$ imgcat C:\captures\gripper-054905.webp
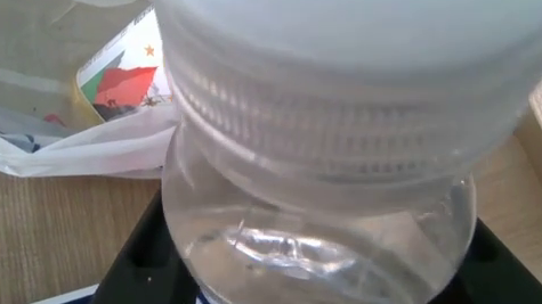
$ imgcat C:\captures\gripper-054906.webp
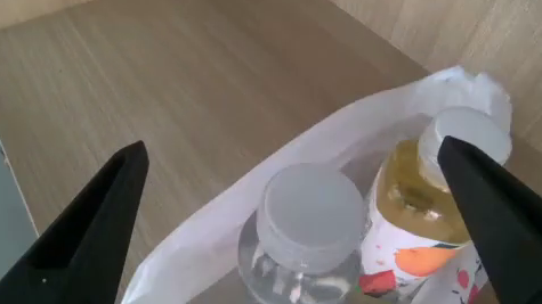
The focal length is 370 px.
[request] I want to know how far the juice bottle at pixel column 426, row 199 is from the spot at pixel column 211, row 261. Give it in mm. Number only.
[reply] 139
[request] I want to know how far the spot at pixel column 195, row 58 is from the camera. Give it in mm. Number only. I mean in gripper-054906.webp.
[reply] 487
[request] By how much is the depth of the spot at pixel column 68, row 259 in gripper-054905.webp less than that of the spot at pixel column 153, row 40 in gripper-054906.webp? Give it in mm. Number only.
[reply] 309
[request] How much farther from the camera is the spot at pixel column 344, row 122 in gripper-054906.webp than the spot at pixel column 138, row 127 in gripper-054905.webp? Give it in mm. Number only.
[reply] 134
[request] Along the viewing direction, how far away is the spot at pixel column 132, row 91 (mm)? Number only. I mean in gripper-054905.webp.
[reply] 221
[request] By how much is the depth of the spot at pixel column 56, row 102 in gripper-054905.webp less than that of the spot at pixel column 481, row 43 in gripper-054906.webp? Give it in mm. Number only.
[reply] 173
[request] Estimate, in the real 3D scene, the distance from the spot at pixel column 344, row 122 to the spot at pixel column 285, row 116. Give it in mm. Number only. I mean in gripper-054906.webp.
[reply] 118
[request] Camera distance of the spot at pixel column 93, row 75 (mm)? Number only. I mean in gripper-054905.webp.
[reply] 224
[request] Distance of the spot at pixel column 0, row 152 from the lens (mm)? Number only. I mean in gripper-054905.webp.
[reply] 133
